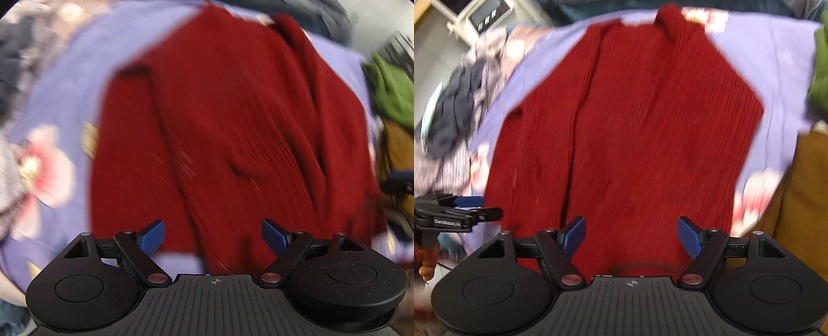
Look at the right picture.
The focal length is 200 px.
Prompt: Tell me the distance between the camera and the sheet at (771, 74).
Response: 0.252 m

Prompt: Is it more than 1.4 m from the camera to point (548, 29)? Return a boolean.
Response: false

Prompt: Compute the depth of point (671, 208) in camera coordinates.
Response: 0.236 m

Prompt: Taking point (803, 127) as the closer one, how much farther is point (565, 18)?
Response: 0.850 m

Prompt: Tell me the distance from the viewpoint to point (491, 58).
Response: 0.531 m

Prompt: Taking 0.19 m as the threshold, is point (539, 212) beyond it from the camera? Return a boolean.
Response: true

